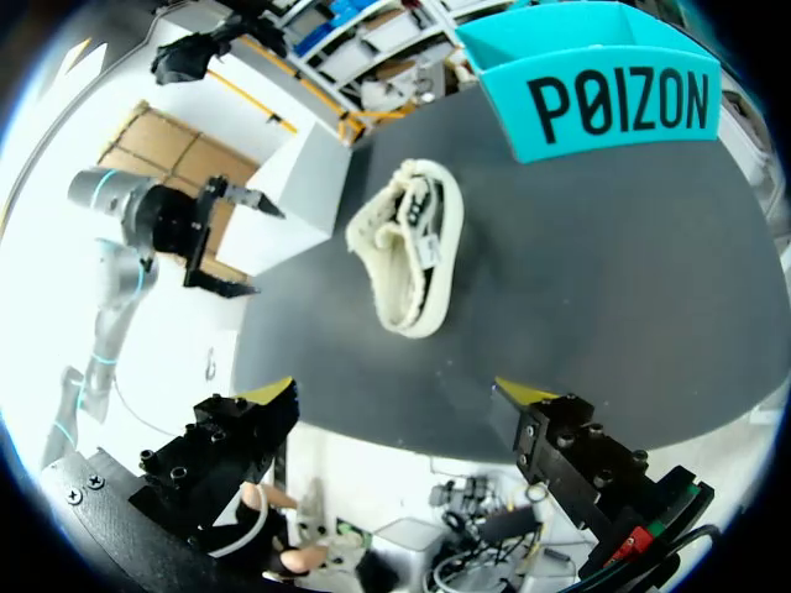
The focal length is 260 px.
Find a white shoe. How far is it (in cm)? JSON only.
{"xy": [404, 234], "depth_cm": 27.0}
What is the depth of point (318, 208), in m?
0.507
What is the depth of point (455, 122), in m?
0.423
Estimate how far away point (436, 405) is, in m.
0.278
